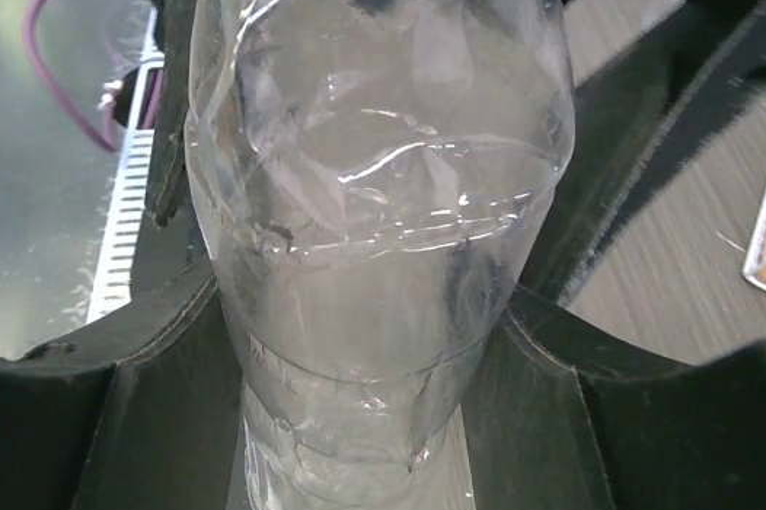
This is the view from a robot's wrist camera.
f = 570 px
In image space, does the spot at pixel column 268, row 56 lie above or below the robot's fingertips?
Above.
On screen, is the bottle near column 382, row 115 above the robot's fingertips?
Yes.
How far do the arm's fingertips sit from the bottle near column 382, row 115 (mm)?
Roughly 81 mm.
